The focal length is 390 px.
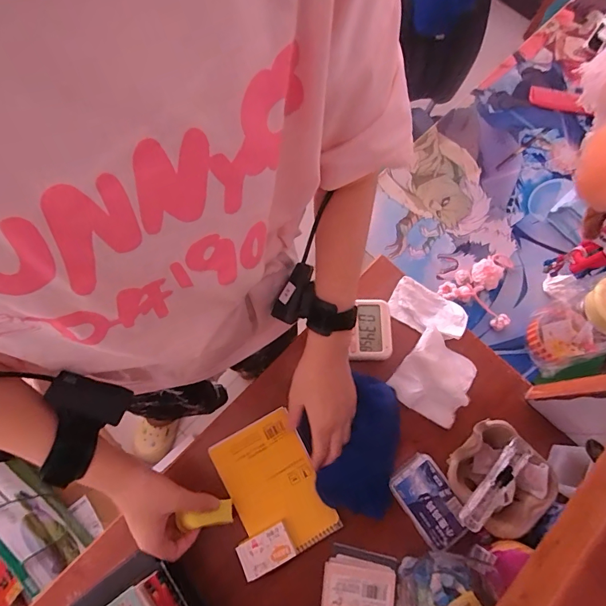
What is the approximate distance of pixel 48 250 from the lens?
0.639 ft

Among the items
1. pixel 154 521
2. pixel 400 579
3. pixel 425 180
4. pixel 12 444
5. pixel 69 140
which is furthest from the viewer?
pixel 425 180

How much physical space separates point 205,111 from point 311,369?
0.29 meters

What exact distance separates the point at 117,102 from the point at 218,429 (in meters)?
0.40

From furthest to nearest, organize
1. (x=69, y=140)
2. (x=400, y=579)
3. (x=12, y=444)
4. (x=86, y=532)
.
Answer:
1. (x=86, y=532)
2. (x=400, y=579)
3. (x=12, y=444)
4. (x=69, y=140)

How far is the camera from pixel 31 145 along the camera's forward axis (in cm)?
16.2

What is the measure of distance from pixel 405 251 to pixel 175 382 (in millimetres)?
414

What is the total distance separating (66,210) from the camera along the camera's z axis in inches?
7.39

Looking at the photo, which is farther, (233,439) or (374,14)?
(233,439)

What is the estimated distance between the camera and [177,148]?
19.3 cm

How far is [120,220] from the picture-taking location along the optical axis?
0.680 ft

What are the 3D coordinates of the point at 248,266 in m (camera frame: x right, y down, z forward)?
(-0.042, -0.028, 0.300)

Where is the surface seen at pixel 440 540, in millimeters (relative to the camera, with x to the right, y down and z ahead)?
(153, 265, 432)

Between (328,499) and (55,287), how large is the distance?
364 millimetres

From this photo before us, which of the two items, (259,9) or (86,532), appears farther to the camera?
(86,532)

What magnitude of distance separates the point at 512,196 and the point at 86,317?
71.2cm

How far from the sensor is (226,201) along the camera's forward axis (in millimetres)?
237

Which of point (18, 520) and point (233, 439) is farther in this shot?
point (18, 520)

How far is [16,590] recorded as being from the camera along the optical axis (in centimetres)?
84.6

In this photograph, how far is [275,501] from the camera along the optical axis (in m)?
0.47

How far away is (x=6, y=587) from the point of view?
845 millimetres

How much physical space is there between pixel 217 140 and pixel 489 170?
66.1 cm

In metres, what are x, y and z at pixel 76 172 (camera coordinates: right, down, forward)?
(-0.104, -0.060, 0.179)
